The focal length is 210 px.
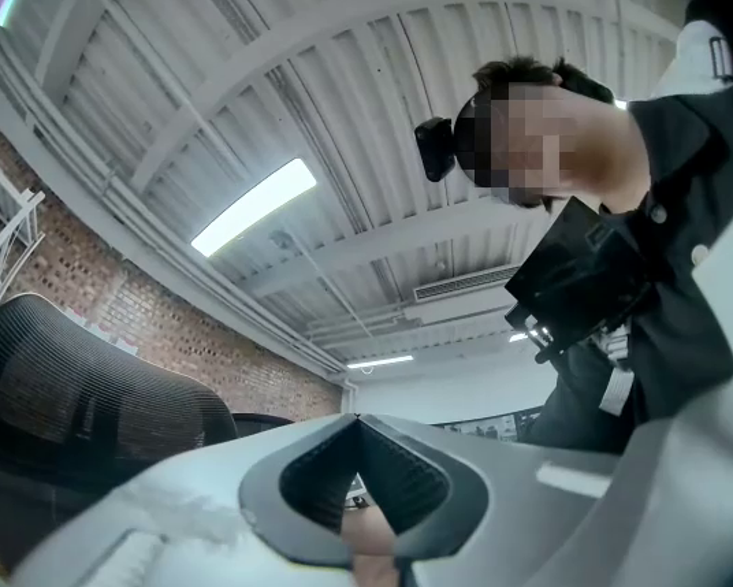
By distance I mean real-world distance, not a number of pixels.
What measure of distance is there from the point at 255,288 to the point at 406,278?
1864 mm

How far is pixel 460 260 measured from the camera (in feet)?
7.572

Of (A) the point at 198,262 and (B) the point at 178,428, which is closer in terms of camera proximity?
(B) the point at 178,428

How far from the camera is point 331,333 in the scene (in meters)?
3.227

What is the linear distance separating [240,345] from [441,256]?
2748 millimetres

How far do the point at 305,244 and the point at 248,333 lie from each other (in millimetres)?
1489

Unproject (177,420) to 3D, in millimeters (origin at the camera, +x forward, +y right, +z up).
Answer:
(182, -253, -170)

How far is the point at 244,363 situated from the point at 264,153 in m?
2.425

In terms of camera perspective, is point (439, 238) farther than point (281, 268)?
No

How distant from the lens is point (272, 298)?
2750 millimetres

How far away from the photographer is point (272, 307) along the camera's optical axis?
2.893 metres

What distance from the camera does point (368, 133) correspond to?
52.66 inches

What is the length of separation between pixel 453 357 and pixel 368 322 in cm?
201.3

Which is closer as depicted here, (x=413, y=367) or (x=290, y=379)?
(x=290, y=379)

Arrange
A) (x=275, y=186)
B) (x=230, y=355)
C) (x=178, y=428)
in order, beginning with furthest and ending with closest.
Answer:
(x=230, y=355) → (x=275, y=186) → (x=178, y=428)

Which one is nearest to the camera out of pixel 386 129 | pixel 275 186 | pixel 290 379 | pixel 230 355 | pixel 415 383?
pixel 275 186

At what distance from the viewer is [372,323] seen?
9.665ft

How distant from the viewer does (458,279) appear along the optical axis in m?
2.288

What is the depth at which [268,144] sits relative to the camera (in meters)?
1.326

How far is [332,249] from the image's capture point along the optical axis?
6.749 feet

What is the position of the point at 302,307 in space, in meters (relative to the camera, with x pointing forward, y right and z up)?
(2.950, -0.940, -0.199)

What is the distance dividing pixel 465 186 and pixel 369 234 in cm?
98.0

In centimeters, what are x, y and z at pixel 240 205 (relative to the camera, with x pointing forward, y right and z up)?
(113.1, -79.4, 57.4)
